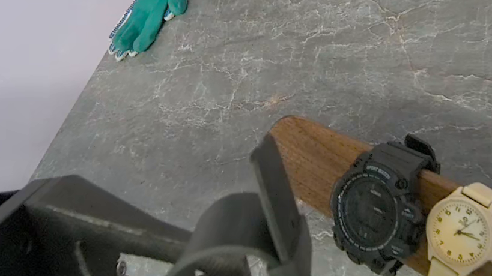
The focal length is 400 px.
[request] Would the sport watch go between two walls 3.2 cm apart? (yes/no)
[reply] No
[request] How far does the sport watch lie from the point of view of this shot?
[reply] 21.8 cm
